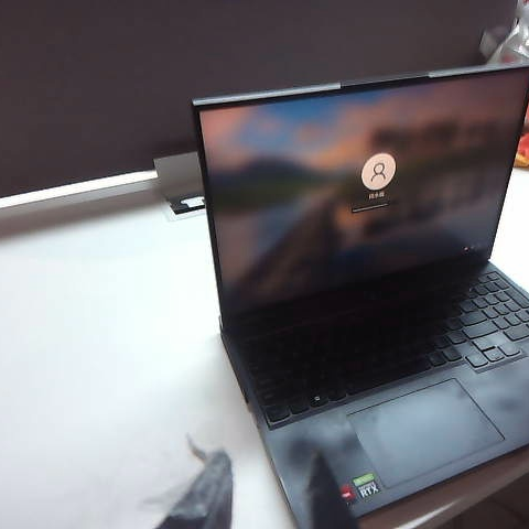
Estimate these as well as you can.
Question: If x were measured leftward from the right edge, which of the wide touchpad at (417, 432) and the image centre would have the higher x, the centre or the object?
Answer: The centre

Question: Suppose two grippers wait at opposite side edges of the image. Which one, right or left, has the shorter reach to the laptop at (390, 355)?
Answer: Right

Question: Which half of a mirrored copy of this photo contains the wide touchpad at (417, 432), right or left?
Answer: Left

